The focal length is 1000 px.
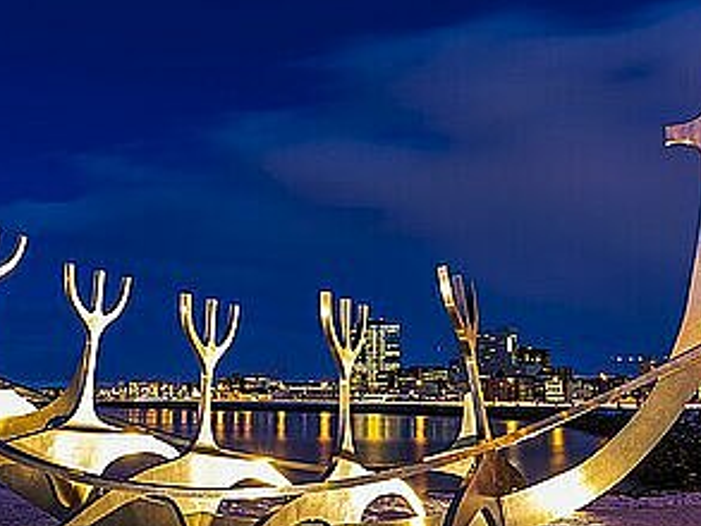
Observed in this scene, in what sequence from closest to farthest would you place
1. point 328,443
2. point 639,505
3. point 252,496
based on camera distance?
point 252,496, point 639,505, point 328,443

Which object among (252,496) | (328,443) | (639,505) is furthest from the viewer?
(328,443)

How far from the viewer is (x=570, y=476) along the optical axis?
6.62 metres

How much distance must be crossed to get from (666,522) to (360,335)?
6.96 meters

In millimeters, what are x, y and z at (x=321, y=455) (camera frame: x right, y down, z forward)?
(-1235, 8141, 42101)

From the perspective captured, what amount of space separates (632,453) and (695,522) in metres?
7.12

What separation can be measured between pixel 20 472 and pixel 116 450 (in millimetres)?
793

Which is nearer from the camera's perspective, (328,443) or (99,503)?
(99,503)

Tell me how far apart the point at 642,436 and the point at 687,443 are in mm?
36543

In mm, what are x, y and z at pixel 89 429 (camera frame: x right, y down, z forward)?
(-2042, 1306, 7642)

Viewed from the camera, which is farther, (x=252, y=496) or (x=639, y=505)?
(x=639, y=505)

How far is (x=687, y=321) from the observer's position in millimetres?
6371

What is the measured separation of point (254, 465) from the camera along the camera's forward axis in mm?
7999

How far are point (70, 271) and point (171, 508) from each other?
202 cm

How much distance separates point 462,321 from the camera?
6.30 meters

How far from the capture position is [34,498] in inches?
311

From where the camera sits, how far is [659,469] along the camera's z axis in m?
31.5

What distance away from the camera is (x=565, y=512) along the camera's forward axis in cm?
658

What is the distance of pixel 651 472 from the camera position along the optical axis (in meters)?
31.7

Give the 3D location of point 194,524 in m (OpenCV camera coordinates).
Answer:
(-1.19, 2.02, 7.54)

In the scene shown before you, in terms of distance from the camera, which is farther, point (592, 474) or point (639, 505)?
point (639, 505)

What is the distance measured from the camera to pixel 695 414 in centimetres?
7262

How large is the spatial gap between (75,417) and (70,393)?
28cm
